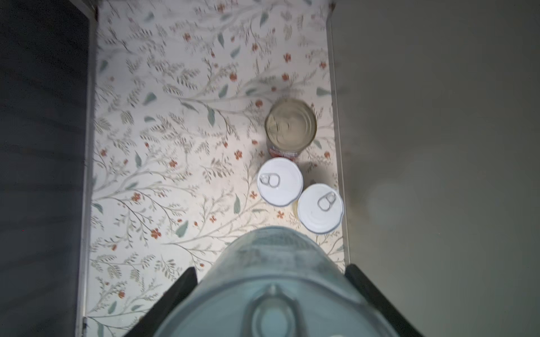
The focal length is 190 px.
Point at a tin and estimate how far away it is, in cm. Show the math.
Position in the image: (291, 121)
Opposite edges: (264, 123), (315, 134)
Apparent size = sqrt((315 - 264)**2 + (134 - 123)**2) = 52 px
Physical size ~ 7.4 cm
Depth = focal length * physical size / apparent size = 190 * 7.4 / 52 = 27.0 cm
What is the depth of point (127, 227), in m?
0.359
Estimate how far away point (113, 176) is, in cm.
36.7
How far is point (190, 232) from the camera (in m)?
0.358
